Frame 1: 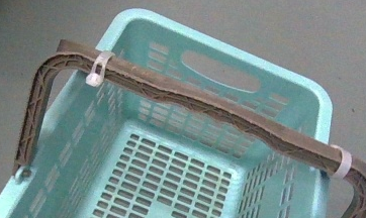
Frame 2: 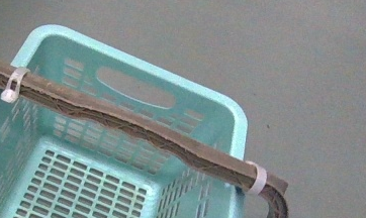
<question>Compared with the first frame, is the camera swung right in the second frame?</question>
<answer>yes</answer>
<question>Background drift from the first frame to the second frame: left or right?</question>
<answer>left</answer>
